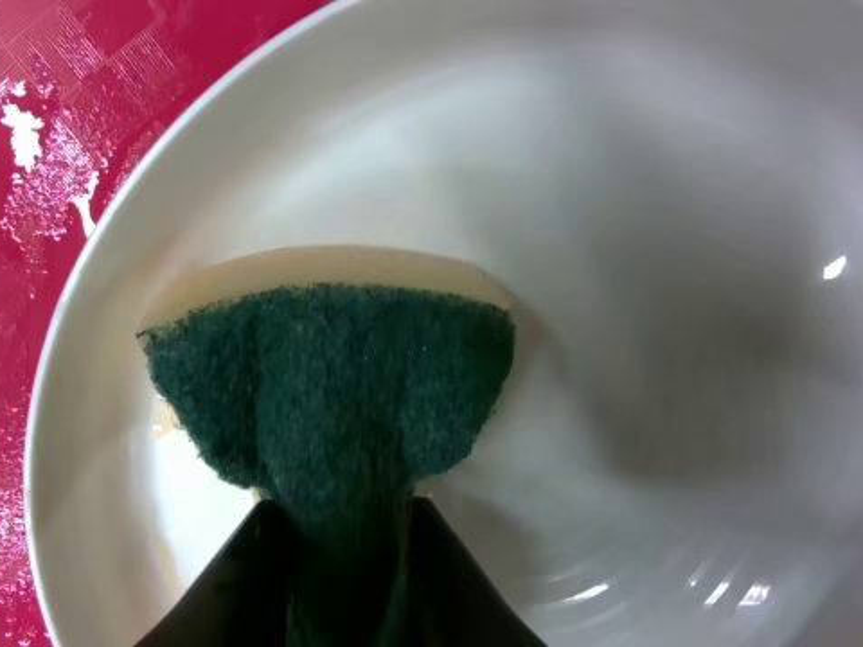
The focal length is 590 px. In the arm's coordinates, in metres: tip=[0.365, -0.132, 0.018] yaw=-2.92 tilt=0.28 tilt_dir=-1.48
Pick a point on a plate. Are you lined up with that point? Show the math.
Plate: at (648, 151)
Going straight down, the gripper lands at: (342, 531)
Error right in the image ~ 0.055 m
Error up in the image ~ 0.062 m
Image right, in the arm's axes = (cos(yaw), sin(yaw)) = (cos(-2.92), sin(-2.92)) = (-0.976, -0.220)
Image up, in the arm's axes = (-sin(yaw), cos(yaw)) = (0.220, -0.976)
Move = error right * image right + error up * image up = 0.055 * (-0.976, -0.220) + 0.062 * (0.220, -0.976) = (-0.040, -0.073) m
New position = tip + move = (0.365, -0.132) + (-0.040, -0.073) = (0.325, -0.205) m
Length of the move = sqrt((-0.040)**2 + (-0.073)**2) = 0.083 m
Lined up (within 0.02 m)? 0.083 >= 0.02, so no
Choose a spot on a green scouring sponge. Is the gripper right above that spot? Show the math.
Green scouring sponge: at (329, 351)
Going straight down, the gripper lands at: (342, 531)
Error right in the image ~ -0.002 m
Error up in the image ~ 0.032 m
Image right, in the arm's axes = (cos(yaw), sin(yaw)) = (cos(-2.92), sin(-2.92)) = (-0.976, -0.220)
Image up, in the arm's axes = (-sin(yaw), cos(yaw)) = (0.220, -0.976)
Move = error right * image right + error up * image up = -0.002 * (-0.976, -0.220) + 0.032 * (0.220, -0.976) = (0.009, -0.031) m
New position = tip + move = (0.365, -0.132) + (0.009, -0.031) = (0.374, -0.163) m
Length of the move = sqrt(0.009**2 + (-0.031)**2) = 0.032 m
Lined up (within 0.02 m)? 0.032 >= 0.02, so no
